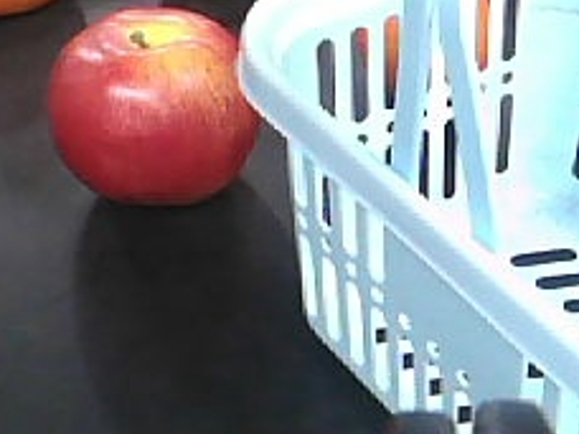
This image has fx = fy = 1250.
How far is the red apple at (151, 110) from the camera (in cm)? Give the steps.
True span ~ 9.4 cm
Opposite edges: (121, 10), (179, 204)
Span in the image = sqrt((179 - 121)**2 + (204 - 10)**2) = 202 px
Distance = focal length * true span / span in the image = 1250 * 9.4 / 202 = 58.2 cm
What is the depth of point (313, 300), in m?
0.51
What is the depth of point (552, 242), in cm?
59.5
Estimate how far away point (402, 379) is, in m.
0.47
